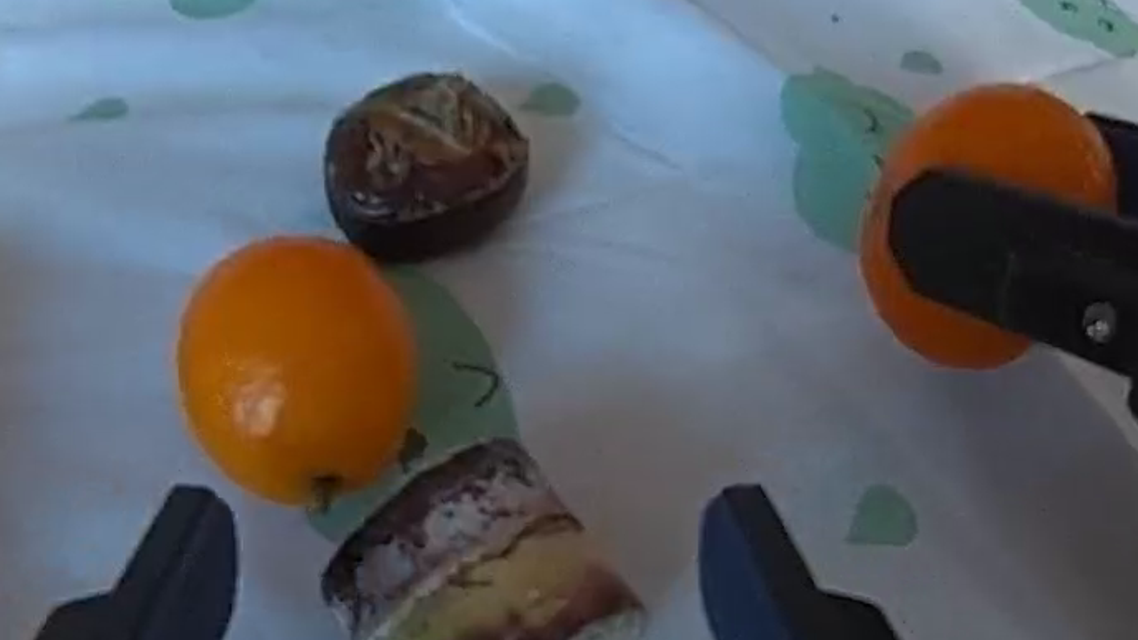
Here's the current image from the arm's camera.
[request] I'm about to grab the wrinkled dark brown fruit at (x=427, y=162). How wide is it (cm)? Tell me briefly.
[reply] Around 4 cm, I'd say.
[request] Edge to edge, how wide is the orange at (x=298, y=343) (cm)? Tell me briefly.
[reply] Maybe 3 cm.
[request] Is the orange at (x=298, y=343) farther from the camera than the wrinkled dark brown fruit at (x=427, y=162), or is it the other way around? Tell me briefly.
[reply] The wrinkled dark brown fruit, by depth.
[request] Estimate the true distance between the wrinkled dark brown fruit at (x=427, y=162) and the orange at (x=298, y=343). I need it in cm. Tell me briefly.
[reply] Around 5 cm.
